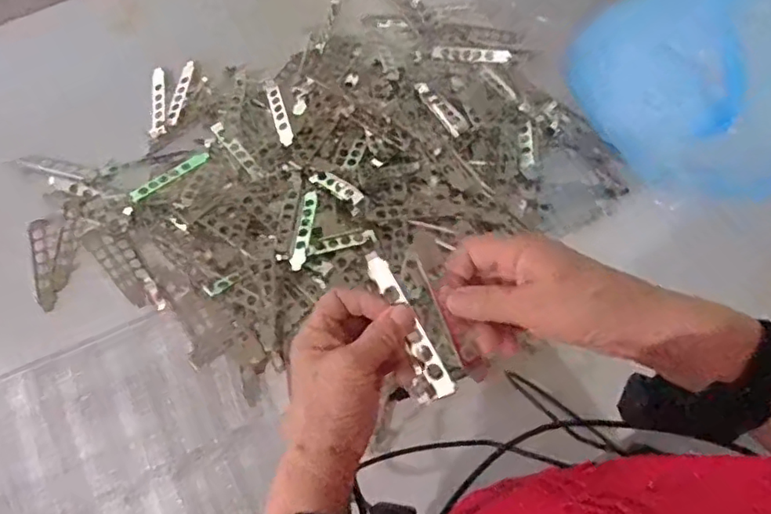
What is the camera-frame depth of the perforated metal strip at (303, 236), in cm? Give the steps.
Opposite edges: (313, 190), (295, 271)
True size parallel to the image plane ≈ 9.9 cm
Apparent size = √((313 − 295)² + (271 − 190)²) = 83 px
Focal length ≈ 570 px
Depth = focal length × true size ÷ apparent size = 570 × 9.9 ÷ 83 = 68.0 cm
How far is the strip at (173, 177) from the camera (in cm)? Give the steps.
Opposite edges: (130, 199), (208, 154)
True size parallel to the image plane ≈ 11.4 cm
Apparent size = √((208 − 130)² + (199 − 154)²) = 90 px
Depth = focal length × true size ÷ apparent size = 570 × 11.4 ÷ 90 = 72.2 cm
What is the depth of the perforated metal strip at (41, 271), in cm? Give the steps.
Opposite edges: (38, 218), (50, 311)
True size parallel to the image plane ≈ 11.3 cm
Apparent size = √((50 − 38)² + (311 − 218)²) = 94 px
Depth = focal length × true size ÷ apparent size = 570 × 11.3 ÷ 94 = 68.5 cm
